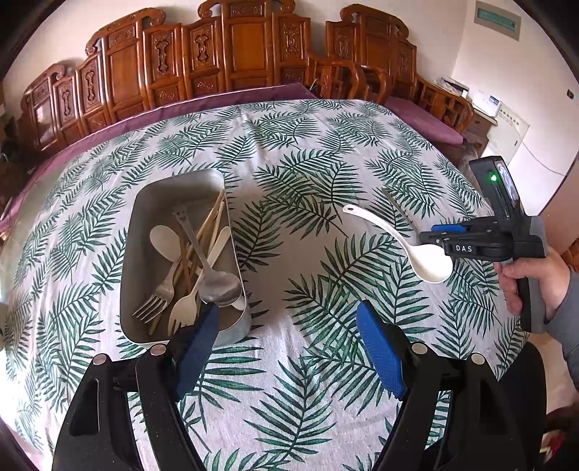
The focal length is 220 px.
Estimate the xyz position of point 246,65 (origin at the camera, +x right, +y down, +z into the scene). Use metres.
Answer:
(-0.226, -0.964, 0.880)

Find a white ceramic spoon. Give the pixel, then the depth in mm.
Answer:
(405, 239), 284 mm

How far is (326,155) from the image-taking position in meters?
0.39

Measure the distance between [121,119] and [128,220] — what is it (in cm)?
112.8

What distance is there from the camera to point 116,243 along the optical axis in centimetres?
25.4

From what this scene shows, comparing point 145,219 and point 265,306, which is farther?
point 145,219

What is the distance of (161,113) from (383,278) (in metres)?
1.12

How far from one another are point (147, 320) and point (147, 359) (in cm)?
16.0

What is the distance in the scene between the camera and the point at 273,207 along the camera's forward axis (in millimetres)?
300

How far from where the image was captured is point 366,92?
0.76 metres

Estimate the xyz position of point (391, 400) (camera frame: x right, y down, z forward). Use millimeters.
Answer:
(102, 154, 166)

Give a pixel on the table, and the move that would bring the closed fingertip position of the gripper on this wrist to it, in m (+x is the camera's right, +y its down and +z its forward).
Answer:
(290,152), offset (0.002, -0.208, 0.256)

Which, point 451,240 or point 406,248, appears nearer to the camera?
point 451,240

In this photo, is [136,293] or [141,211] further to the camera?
[141,211]

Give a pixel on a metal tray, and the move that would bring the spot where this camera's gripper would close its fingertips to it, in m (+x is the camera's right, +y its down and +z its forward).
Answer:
(141, 217), offset (-0.187, -0.071, 0.107)

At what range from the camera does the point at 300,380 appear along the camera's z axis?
7.13 inches

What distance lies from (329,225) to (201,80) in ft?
3.79

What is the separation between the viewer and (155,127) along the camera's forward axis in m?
0.46

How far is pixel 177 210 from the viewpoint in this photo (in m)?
0.28

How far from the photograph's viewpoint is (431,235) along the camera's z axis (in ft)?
0.83
